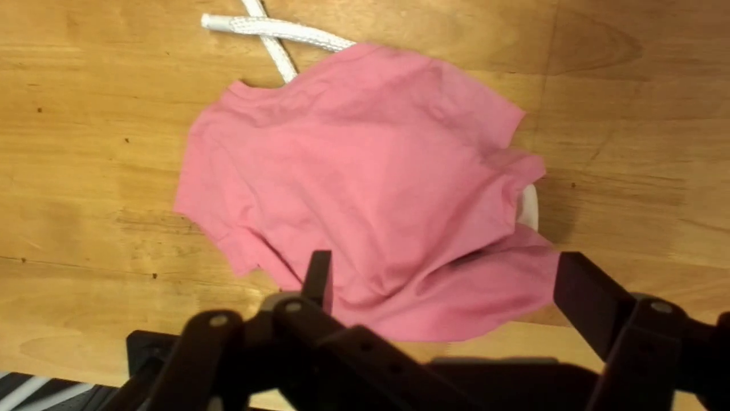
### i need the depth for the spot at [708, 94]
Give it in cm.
approx. 34.0 centimetres

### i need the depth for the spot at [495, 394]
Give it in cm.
approx. 8.6 centimetres

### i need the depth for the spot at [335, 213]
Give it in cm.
approx. 31.2 centimetres

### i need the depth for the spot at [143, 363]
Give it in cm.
approx. 46.4 centimetres

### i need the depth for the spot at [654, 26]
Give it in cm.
approx. 33.3 centimetres

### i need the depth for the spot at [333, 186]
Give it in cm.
approx. 31.5 centimetres

